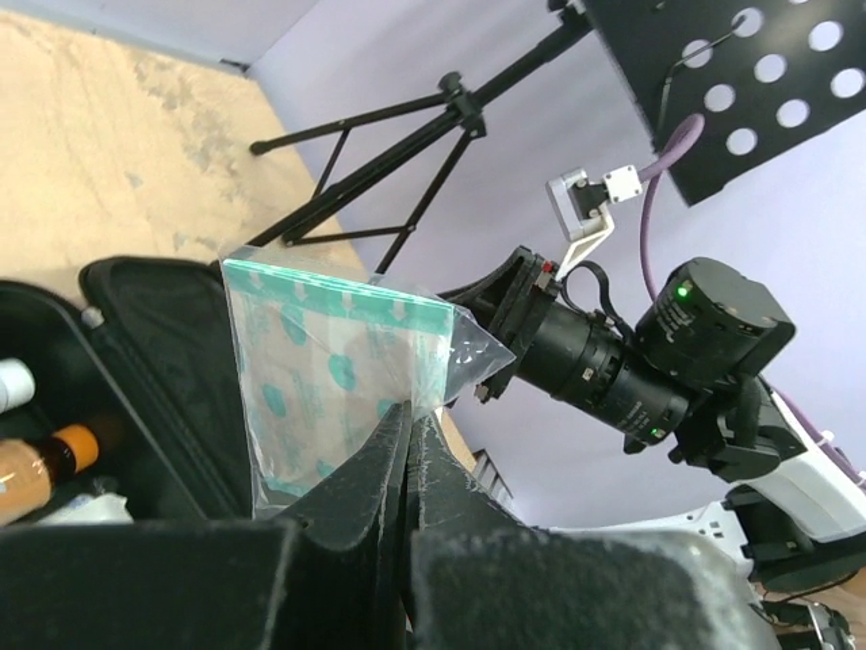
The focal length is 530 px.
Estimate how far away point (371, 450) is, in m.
0.11
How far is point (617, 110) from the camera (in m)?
0.69
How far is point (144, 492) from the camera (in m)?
0.34
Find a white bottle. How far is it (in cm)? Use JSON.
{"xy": [16, 378], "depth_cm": 31.5}
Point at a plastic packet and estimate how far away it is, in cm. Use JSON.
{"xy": [338, 344], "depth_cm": 14.2}
